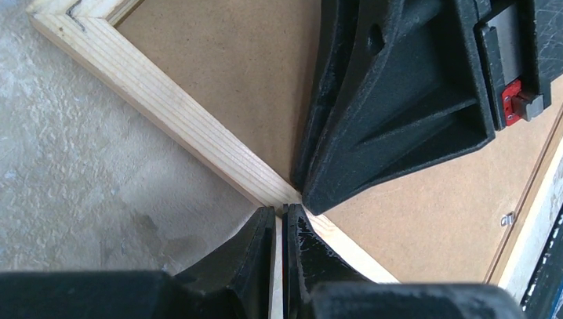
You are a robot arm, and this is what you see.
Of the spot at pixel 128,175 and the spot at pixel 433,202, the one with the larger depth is the spot at pixel 433,202.
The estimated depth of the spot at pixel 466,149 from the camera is 12.5cm.
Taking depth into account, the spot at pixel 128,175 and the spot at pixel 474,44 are 13.0cm apart.
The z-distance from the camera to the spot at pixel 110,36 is 11.2cm.
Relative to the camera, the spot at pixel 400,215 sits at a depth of 20.8cm.
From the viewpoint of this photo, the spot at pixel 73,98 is 12.3cm away.
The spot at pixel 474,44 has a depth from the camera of 9.7cm.
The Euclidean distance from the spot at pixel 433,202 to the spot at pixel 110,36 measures 20.7cm.
